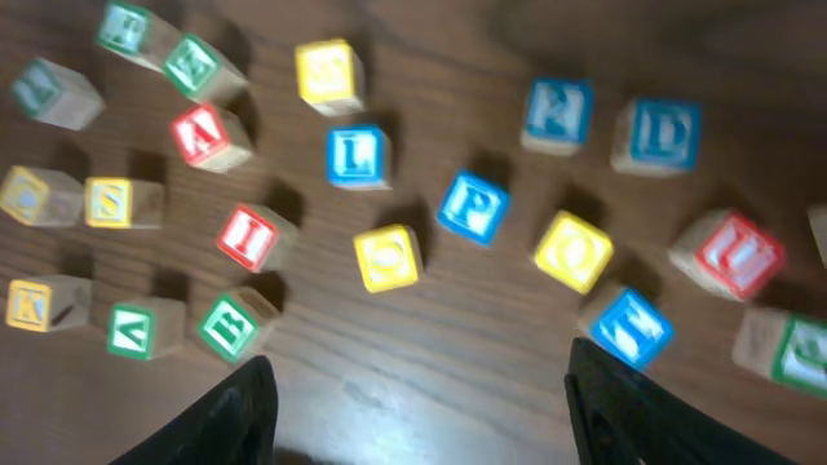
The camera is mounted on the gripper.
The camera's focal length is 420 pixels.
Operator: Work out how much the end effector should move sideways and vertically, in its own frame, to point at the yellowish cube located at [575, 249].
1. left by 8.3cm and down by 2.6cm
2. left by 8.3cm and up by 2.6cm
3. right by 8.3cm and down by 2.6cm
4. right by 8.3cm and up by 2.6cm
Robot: 3.
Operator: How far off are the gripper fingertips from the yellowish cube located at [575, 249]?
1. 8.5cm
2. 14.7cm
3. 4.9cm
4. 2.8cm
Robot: 2.
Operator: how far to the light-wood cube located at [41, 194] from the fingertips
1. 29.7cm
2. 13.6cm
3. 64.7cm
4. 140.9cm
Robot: 1.
